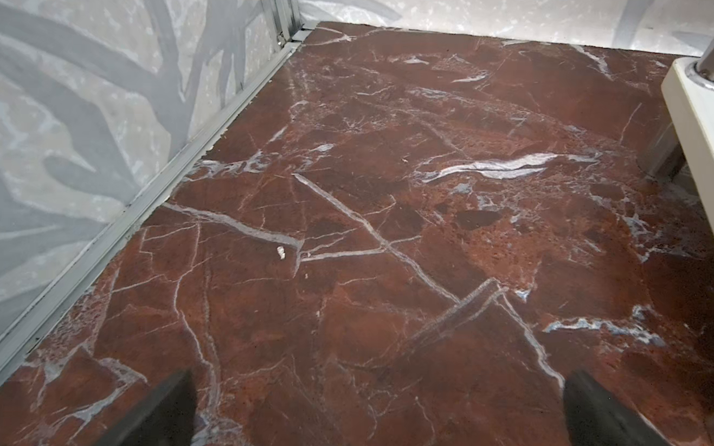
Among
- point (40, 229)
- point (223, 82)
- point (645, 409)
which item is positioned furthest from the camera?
point (223, 82)

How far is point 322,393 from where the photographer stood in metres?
0.177

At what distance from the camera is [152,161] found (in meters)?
0.347

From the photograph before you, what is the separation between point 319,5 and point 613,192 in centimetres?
38.6

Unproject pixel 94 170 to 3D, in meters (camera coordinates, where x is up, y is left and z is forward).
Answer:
(0.040, 0.204, 0.300)

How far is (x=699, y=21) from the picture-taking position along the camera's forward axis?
31.7 centimetres

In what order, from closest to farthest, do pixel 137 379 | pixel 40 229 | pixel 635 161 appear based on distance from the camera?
pixel 137 379 < pixel 635 161 < pixel 40 229

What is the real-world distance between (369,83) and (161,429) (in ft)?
0.968

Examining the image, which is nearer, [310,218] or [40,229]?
[310,218]

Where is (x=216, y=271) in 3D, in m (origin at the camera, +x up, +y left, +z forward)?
(-0.025, 0.081, 0.223)

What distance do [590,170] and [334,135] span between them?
0.188 m

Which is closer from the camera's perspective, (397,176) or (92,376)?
(92,376)

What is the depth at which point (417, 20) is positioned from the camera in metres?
0.412

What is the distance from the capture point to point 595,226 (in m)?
0.212

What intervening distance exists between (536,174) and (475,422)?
0.155 m

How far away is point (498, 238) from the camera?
21.5 cm

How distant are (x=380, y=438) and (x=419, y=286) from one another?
70 millimetres

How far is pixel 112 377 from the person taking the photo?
19.3cm

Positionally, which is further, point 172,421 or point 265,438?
point 265,438

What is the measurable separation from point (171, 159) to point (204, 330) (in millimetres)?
220

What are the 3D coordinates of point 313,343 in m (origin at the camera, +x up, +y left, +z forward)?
(-0.055, 0.021, 0.191)

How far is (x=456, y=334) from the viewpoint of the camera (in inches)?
7.29

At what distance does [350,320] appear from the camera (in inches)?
7.73
